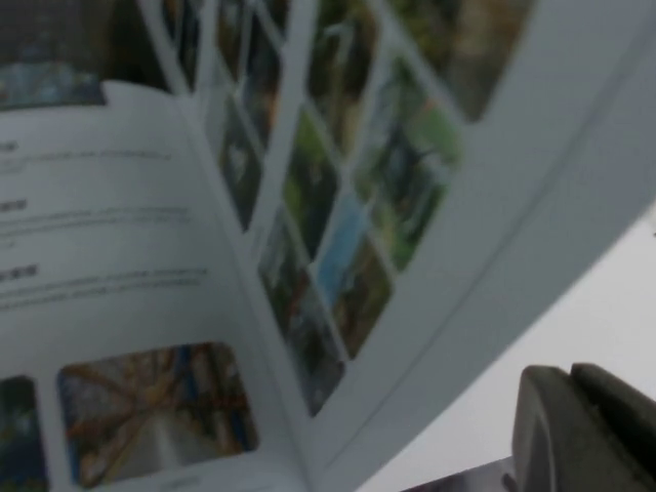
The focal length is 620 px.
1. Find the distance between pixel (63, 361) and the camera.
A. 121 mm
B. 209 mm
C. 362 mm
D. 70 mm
B
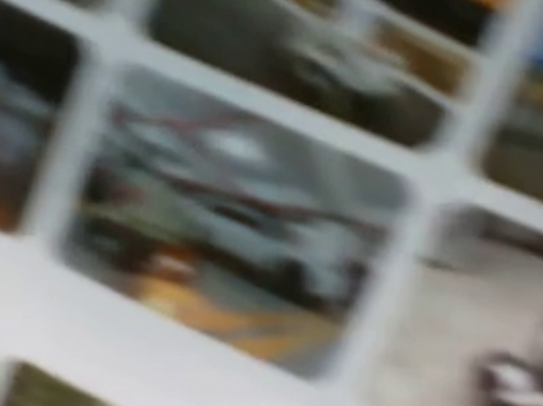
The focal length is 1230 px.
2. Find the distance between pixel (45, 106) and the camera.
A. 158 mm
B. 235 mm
A
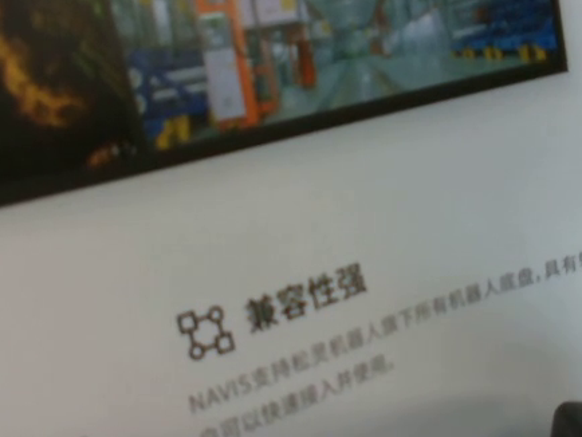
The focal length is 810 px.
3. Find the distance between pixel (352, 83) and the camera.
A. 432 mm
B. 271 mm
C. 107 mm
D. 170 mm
C
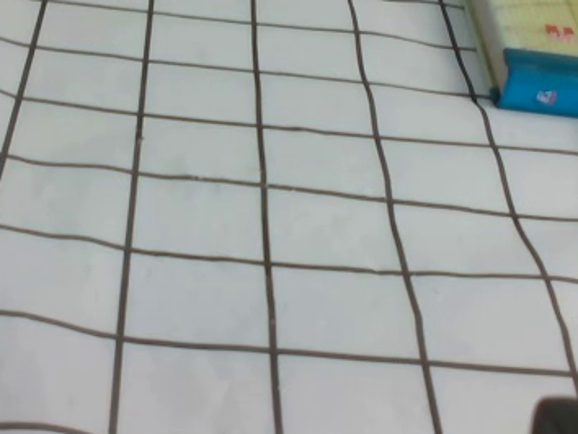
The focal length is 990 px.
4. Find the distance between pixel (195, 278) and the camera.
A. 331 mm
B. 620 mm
A
